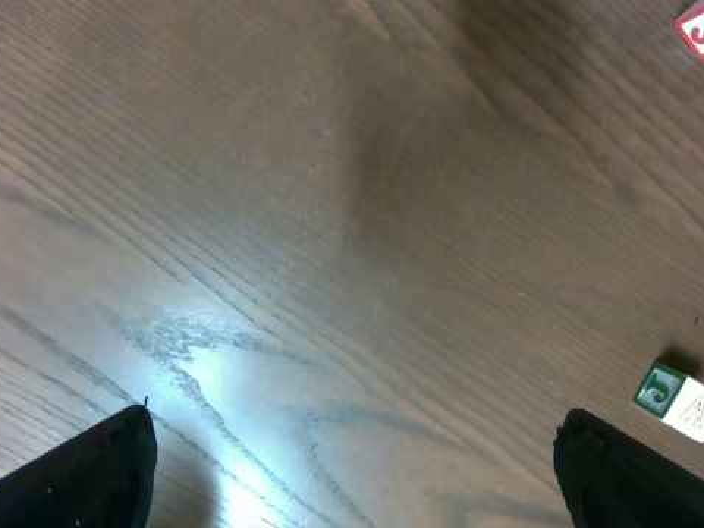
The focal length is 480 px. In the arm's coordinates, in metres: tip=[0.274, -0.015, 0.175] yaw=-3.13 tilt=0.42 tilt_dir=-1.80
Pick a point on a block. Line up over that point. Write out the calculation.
Block: pixel (687, 405)
Going straight down, the gripper lands at: (322, 305)
Error right in the image ≈ 0.207 m
Error up in the image ≈ -0.053 m
Image right, in the arm's axes = (cos(yaw), sin(yaw)) = (cos(-3.13), sin(-3.13)) = (-1.000, -0.012)
Image up, in the arm's axes = (-sin(yaw), cos(yaw)) = (0.012, -1.000)
Move = error right × image right + error up × image up = 0.207 × (-1.000, -0.012) + (-0.053) × (0.012, -1.000) = (-0.208, 0.051) m
Target = tip + move = (0.274, -0.015) + (-0.208, 0.051) = (0.066, 0.036) m
Length of the move = √((-0.208)² + 0.051²) = 0.214 m
Already lined up (within 0.02 m)? 0.214 ≥ 0.02, so no
